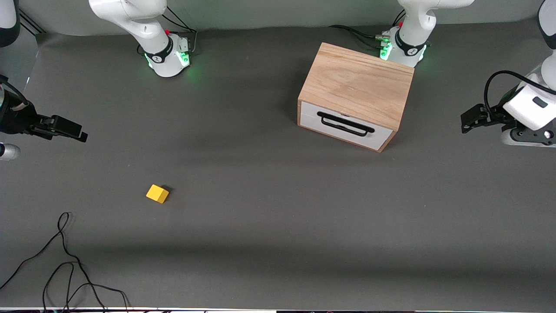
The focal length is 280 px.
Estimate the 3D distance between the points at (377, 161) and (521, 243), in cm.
53.7
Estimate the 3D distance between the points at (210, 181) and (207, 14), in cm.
76.5
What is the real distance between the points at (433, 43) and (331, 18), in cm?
46.5
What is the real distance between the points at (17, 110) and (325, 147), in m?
0.900
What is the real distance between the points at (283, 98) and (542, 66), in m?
0.854
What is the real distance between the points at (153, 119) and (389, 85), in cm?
93.6
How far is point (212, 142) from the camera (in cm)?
115.2
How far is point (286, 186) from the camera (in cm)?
107.3
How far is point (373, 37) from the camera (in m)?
1.272
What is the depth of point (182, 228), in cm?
103.1
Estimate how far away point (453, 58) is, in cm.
123.8
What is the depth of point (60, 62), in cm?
133.1
